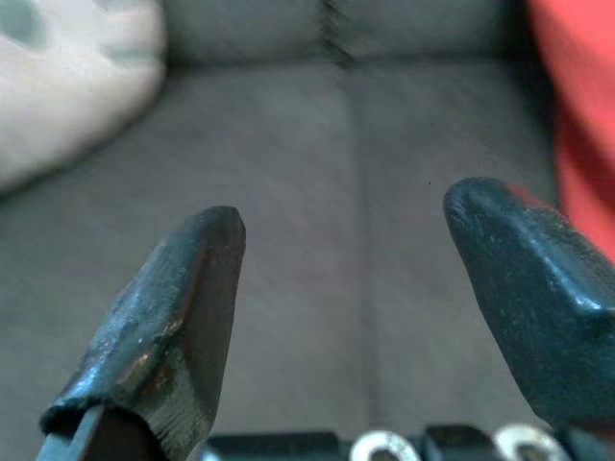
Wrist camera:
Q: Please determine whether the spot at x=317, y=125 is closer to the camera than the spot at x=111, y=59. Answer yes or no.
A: no
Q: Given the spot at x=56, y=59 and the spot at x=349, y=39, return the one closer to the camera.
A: spot at x=56, y=59
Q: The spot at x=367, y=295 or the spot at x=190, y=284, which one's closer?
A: spot at x=190, y=284
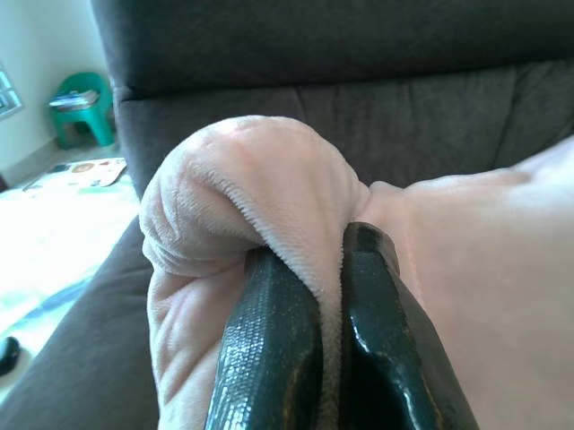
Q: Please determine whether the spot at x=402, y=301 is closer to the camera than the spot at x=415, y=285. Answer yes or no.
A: yes
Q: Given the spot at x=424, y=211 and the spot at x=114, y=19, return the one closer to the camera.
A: spot at x=424, y=211
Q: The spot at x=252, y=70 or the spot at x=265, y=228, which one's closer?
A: spot at x=265, y=228
